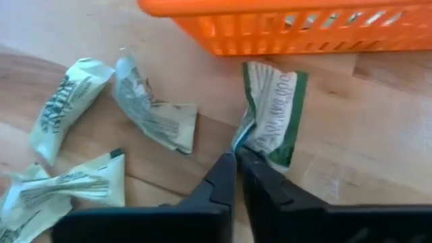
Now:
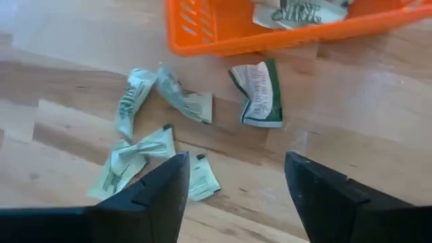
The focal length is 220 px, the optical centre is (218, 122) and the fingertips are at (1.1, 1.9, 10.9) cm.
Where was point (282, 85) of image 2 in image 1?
[304, 109]
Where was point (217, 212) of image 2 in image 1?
out of view
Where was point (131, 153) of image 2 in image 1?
[45, 191]
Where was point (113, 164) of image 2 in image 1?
[7, 209]
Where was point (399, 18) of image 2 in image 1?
out of view
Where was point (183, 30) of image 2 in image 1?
out of view
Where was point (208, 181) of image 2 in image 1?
out of view
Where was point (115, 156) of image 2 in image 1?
[13, 195]
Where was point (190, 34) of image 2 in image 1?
out of view
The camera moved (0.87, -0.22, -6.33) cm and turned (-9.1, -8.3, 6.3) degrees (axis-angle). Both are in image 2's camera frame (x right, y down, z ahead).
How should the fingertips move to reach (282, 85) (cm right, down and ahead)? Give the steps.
In image 1: (304, 109)
Lens distortion: small
Corrected for the turn = (304, 109) rotated by (9.1, 8.3, -6.3) degrees = (342, 59)
Shift in x = 342 - 282 = 60 px
Pixels from centre = 342 - 218 = 124 px
Depth = (focal length * move right - pixels from centre * move ahead) / shift = (220 * 0.87 - 124 * (-6.33)) / 60 = (191.4 - (-784.92)) / 60 = 976.32 / 60 = 16.3 cm
Right of the camera = (x - centre x) * depth / focal length = (282 - 218) * 16.3 / 220 = 4.7 cm
Down from the camera = (y - centre y) * depth / focal length = (85 - 122) * 16.3 / 220 = -2.7 cm
Offset = (right, down, depth) - fingertips = (4.7, -2.7, 16.3) - (1.1, 1.9, 10.9) = (3.6, -4.6, 5.4) cm
If I closed now, would that point be between the fingertips? no
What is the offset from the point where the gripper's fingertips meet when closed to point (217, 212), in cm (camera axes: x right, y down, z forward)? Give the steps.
In image 1: out of view, so can't triangulate
Depth by eye ≈ 18.1 cm
Right of the camera = (x - centre x) * depth / focal length = (217 - 218) * 18.1 / 220 = -0.1 cm
Down from the camera = (y - centre y) * depth / focal length = (212 - 122) * 18.1 / 220 = 7.4 cm
Offset = (right, down, depth) - fingertips = (-0.1, 7.4, 18.1) - (1.1, 1.9, 10.9) = (-1.2, 5.5, 7.2) cm
If I closed now, would that point be between the fingertips? no
